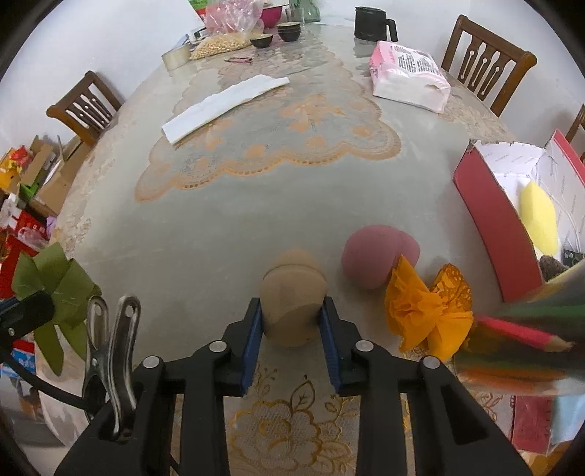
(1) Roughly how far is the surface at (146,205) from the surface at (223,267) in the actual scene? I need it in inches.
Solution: 4.9
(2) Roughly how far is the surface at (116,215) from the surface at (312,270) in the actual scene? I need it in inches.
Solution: 9.3
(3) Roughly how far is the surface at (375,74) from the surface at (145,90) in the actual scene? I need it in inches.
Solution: 22.6
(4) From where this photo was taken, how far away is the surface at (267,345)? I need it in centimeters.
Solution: 13.2
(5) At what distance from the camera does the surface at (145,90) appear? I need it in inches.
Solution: 15.7
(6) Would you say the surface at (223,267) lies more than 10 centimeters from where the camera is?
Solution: yes
